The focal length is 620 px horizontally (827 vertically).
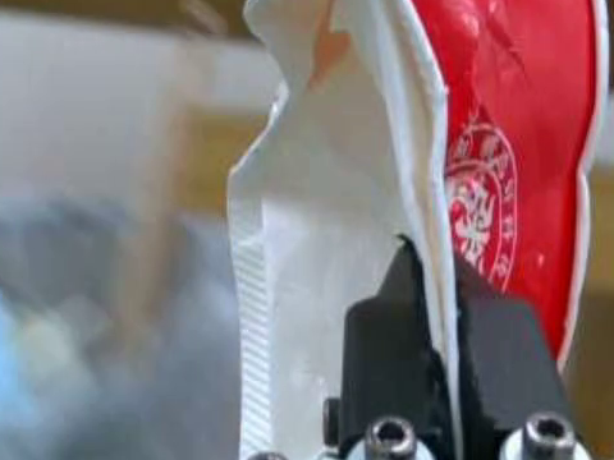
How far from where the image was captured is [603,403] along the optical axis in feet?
2.252

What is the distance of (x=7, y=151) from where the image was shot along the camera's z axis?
1.256 metres

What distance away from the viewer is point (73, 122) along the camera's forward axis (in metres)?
1.237

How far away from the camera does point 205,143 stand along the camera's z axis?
0.647m

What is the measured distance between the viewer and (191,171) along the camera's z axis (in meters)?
0.648
